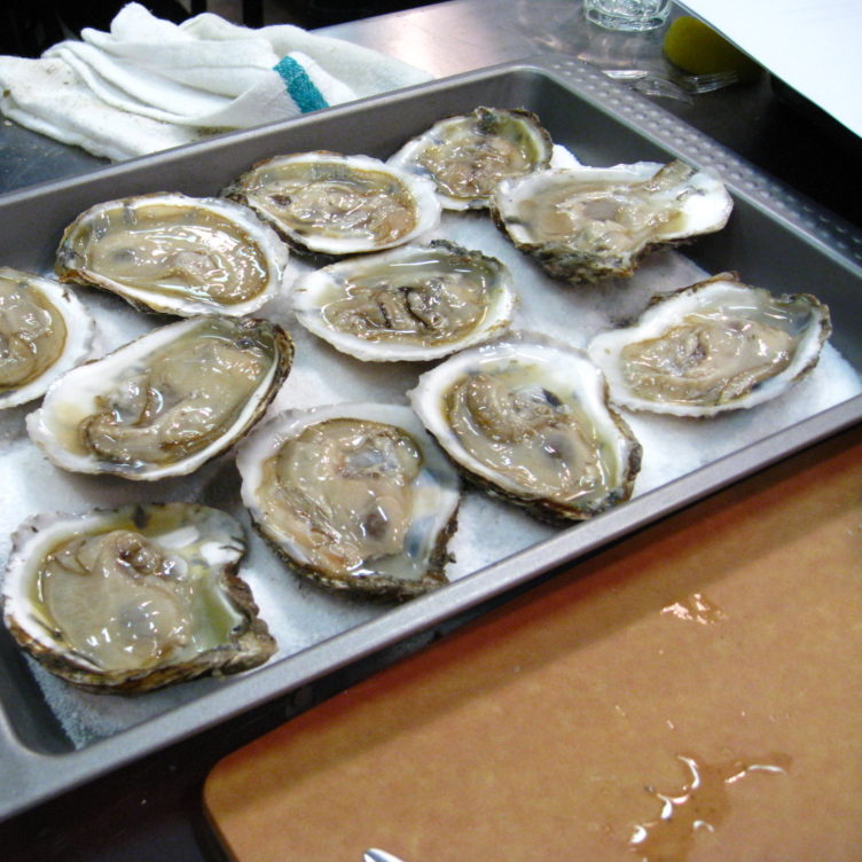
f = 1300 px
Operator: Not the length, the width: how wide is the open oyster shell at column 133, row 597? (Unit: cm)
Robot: ~7.0 centimetres
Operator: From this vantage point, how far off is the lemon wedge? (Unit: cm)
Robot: ~75.0 centimetres
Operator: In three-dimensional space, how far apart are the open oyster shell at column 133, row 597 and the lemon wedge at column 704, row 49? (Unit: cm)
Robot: ~48.8 centimetres
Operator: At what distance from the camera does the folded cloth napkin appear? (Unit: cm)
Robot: ~70.0 centimetres
